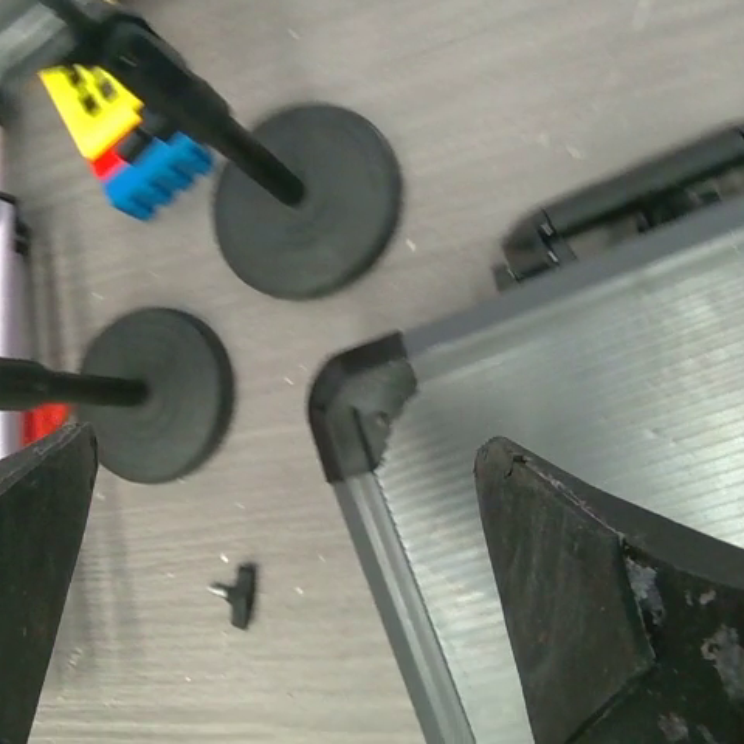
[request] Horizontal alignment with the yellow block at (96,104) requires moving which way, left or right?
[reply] Left
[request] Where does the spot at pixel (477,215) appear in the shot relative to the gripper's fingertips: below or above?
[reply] Above
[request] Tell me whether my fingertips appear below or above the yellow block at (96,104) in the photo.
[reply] Below
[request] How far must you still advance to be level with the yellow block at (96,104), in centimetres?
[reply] ~30.7 cm
